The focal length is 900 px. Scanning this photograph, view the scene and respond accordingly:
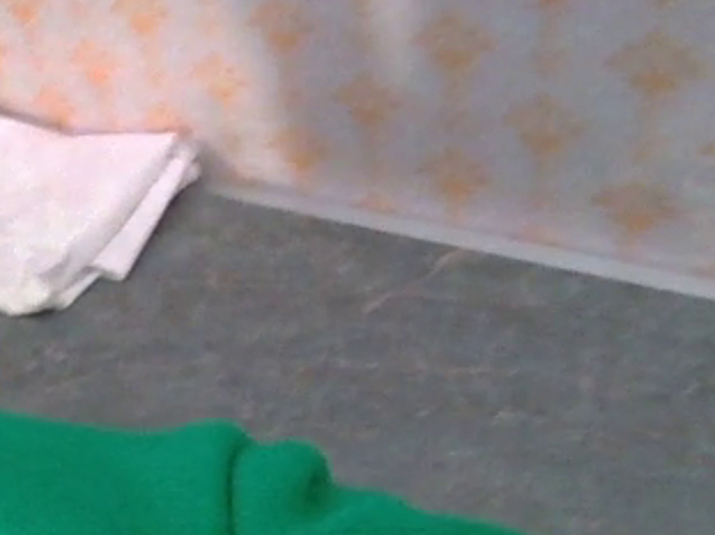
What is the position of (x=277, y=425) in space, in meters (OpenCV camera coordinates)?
(-0.057, 0.110, 0.632)

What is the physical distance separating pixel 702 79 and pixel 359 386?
1.027ft

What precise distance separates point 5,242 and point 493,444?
45.6 cm

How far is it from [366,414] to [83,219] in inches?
12.46

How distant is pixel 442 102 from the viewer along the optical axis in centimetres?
71.5

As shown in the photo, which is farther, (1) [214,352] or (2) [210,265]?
(2) [210,265]

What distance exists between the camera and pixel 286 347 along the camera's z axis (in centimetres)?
68.5

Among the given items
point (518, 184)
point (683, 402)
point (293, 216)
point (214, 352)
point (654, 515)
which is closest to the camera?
point (654, 515)

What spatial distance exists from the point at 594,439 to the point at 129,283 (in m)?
0.383

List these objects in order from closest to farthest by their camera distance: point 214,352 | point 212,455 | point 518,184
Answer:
point 212,455
point 214,352
point 518,184

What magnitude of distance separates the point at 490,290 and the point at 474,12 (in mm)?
211

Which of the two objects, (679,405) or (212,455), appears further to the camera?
(679,405)

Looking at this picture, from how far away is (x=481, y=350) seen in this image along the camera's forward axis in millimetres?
670

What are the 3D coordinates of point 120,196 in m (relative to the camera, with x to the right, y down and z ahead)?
(-0.213, -0.064, 0.791)

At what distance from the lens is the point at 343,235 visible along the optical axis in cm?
77.1

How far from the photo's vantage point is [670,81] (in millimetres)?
632

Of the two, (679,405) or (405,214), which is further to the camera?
(405,214)

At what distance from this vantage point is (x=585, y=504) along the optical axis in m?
0.576

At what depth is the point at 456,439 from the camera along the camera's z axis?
61.5 cm

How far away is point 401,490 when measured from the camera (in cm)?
59.0

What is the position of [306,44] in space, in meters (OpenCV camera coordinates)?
(-0.042, -0.183, 0.728)

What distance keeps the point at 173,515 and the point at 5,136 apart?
2.936ft

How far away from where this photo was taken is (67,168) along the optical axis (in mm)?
840
